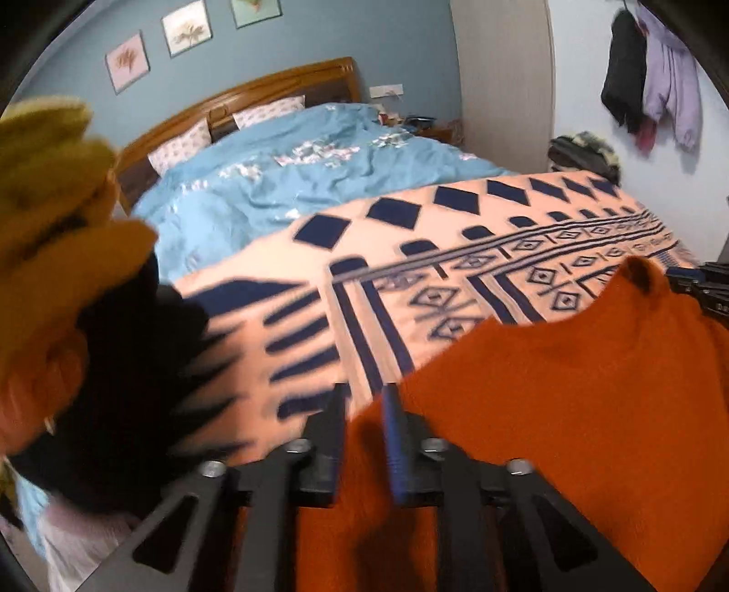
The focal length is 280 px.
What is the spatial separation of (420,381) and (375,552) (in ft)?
0.309

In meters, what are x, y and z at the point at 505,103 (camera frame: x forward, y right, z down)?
(1.260, 0.922, -1.405)

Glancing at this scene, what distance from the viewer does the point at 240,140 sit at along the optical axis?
3.457 ft

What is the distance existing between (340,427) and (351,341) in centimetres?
10.4

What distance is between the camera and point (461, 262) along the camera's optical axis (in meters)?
0.224

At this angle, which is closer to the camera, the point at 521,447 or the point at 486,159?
the point at 521,447

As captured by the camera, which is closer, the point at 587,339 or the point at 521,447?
the point at 521,447

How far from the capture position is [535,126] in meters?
1.154

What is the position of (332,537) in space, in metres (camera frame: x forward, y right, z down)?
(0.102, -0.015, 0.104)

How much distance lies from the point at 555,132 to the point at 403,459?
70.83 inches

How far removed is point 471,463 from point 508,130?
207.0 cm

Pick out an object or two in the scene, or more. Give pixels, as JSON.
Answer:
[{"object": "black garment", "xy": [123, 364]}]

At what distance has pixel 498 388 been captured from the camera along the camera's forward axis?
13.6 cm

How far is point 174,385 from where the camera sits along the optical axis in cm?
19.1

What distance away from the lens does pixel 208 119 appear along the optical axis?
1.232 m

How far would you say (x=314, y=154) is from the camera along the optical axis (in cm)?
87.4

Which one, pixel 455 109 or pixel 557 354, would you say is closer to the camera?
pixel 557 354

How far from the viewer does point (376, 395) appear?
16.0cm
